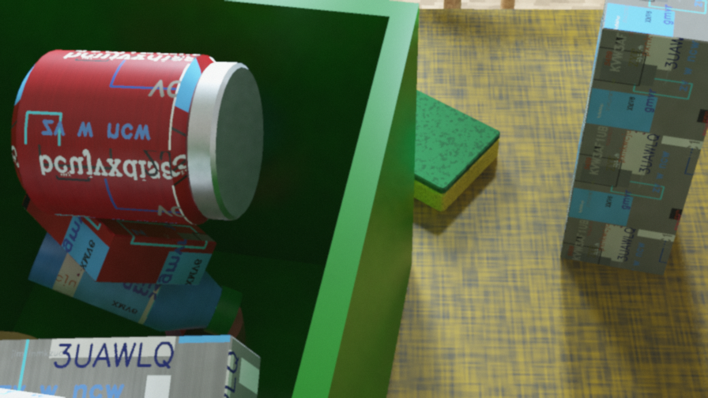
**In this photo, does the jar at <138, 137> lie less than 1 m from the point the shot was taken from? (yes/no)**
yes

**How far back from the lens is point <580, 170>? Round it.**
Roughly 0.68 m from the viewpoint.

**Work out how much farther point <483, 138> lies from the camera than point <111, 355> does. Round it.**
Approximately 0.32 m.

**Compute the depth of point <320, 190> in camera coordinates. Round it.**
Close to 0.69 m.

